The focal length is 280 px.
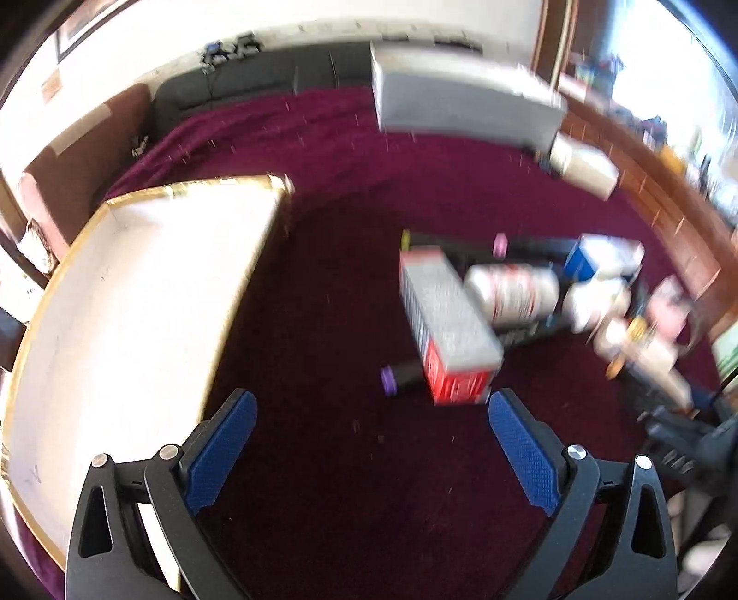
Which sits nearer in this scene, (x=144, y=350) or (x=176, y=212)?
(x=144, y=350)

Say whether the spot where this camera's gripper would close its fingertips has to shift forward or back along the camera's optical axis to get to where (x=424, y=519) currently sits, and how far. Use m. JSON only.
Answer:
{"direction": "back", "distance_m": 0.018}

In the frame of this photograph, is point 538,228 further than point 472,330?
Yes

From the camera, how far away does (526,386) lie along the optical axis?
0.151 metres

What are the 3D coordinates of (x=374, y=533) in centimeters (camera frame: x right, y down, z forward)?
(0.2, 10.9, 10.8)

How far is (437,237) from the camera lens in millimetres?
201

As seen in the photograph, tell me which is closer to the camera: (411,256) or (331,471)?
(331,471)

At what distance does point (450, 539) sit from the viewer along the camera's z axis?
0.345ft

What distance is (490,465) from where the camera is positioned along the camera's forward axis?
0.126 metres

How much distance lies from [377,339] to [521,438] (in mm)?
104

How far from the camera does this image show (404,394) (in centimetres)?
14.9

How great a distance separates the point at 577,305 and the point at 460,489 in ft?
0.487

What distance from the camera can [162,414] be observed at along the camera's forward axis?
5.17 inches

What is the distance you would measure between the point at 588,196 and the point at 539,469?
1.316 feet

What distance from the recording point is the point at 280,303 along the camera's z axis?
0.179m

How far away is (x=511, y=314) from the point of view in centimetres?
15.5

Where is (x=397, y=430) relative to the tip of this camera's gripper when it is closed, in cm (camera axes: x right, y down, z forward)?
(1.5, 2.7, 0.8)

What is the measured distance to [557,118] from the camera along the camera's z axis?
28.4 centimetres

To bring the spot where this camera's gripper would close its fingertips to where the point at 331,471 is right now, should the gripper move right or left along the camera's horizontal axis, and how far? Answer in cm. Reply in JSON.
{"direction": "left", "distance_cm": 1.9}

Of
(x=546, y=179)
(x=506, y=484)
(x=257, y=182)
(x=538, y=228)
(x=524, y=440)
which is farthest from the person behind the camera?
(x=546, y=179)

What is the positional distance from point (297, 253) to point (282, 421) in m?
0.121

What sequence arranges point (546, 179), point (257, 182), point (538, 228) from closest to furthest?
1. point (257, 182)
2. point (538, 228)
3. point (546, 179)

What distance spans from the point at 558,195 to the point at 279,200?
1.054 feet

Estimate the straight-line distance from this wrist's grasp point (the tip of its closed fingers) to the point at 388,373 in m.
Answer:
0.017

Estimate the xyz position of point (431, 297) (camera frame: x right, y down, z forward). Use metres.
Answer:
(0.031, -0.008, 0.142)

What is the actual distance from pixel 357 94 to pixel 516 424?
22.75 inches

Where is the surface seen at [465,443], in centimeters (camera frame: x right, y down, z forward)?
(5.1, 7.0, 13.4)
